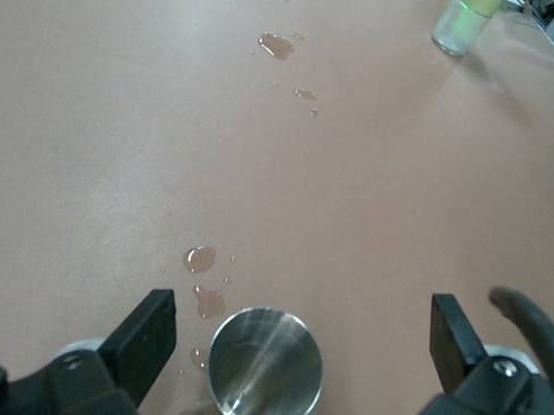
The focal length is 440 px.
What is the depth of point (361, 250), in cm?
38.6
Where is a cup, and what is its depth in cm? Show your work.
Location: (265, 359)
Edges: (209, 361), (321, 361)
Apparent size = 321 − 209 = 112 px
True size ≈ 4.6 cm
Distance = focal length × true size ÷ apparent size = 440 × 4.6 ÷ 112 = 18.1 cm
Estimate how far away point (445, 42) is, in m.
0.768
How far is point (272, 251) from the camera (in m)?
0.349
